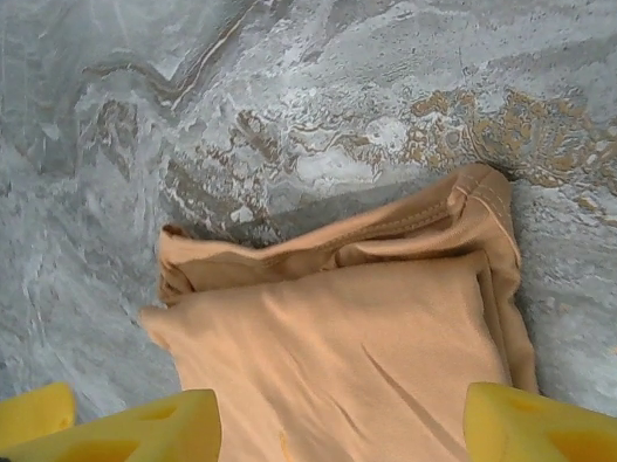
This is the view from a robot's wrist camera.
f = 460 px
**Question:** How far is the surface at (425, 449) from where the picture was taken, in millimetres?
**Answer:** Maybe 155 mm.

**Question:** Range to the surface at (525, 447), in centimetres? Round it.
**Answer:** 6 cm.

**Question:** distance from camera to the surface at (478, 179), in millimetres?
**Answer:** Approximately 141 mm.

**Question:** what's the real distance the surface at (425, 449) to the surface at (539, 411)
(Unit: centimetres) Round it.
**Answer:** Just about 9 cm.

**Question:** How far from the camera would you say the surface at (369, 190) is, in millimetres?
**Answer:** 179 mm.

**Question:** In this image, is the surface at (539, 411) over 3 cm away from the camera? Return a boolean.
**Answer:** true

